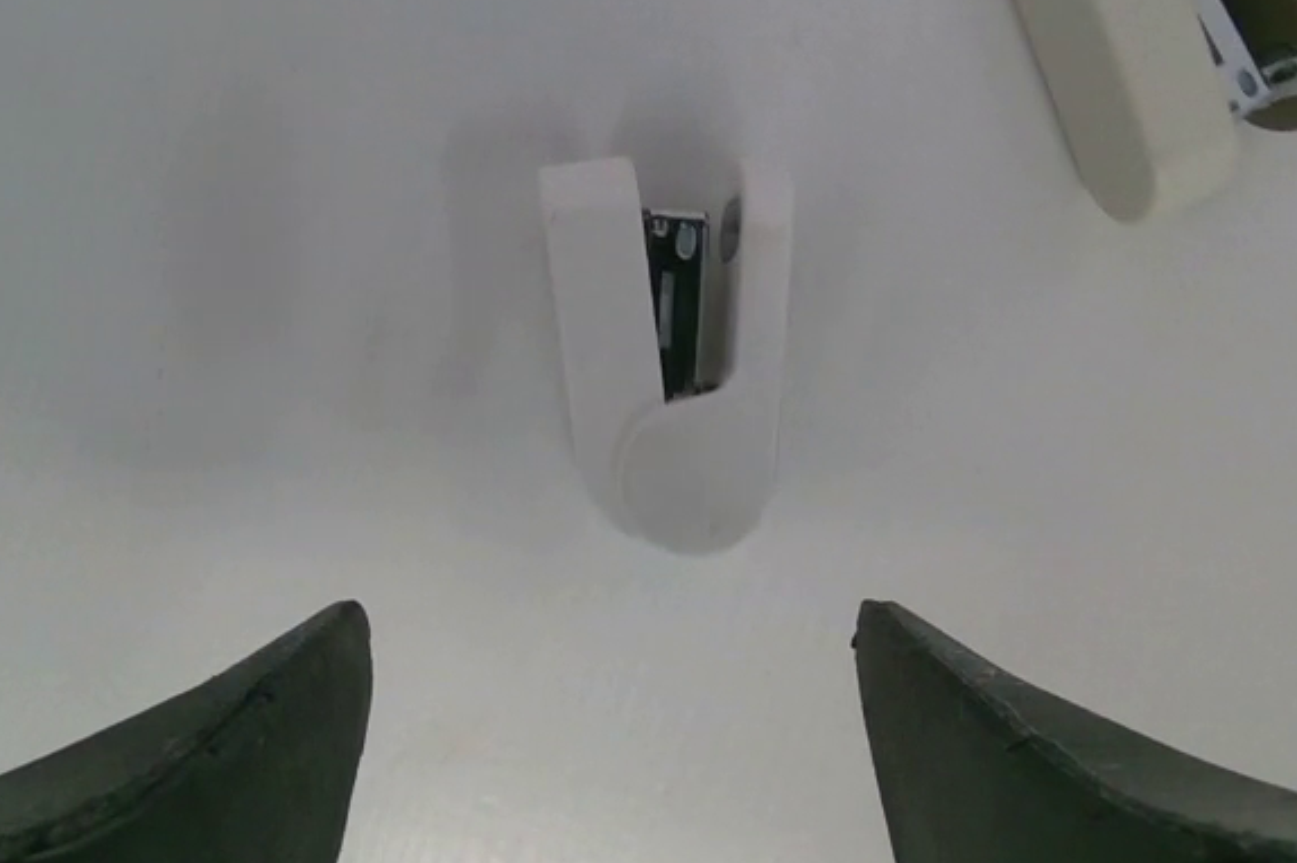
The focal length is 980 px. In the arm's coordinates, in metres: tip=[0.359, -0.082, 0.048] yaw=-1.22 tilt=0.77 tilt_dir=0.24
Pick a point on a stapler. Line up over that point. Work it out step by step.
Stapler: pixel (1180, 48)
Spot straight below the gripper: (593, 581)
Error right in the image ≈ 0.095 m
Error up in the image ≈ 0.092 m
Image right, in the arm's axes = (cos(yaw), sin(yaw)) = (cos(-1.22), sin(-1.22)) = (0.344, -0.939)
Image up, in the arm's axes = (-sin(yaw), cos(yaw)) = (0.939, 0.344)
Move = error right * image right + error up * image up = 0.095 * (0.344, -0.939) + 0.092 * (0.939, 0.344) = (0.119, -0.058) m
Target = tip + move = (0.359, -0.082) + (0.119, -0.058) = (0.478, -0.140) m
Length of the move = sqrt(0.119^2 + (-0.058)^2) = 0.132 m
Lined up to begin with (within 0.02 m)? 0.132 >= 0.02, so no
